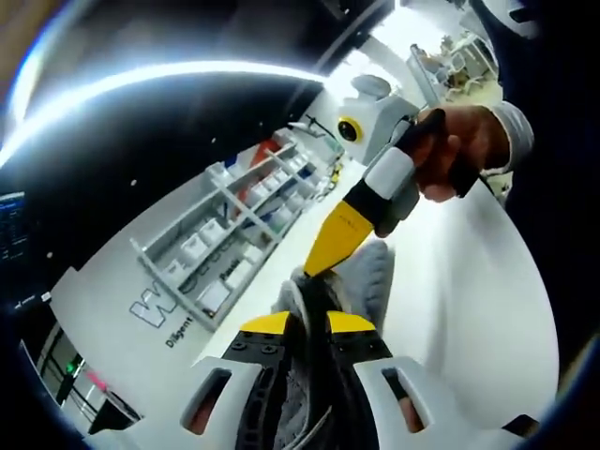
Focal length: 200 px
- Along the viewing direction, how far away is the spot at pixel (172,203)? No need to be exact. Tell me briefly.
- Looks like 2.8 m.
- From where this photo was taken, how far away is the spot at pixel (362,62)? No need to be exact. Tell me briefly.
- 4.0 m.
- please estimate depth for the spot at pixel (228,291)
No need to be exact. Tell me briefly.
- 2.3 m or so.
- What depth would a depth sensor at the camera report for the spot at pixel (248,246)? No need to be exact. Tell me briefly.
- 2.9 m or so.
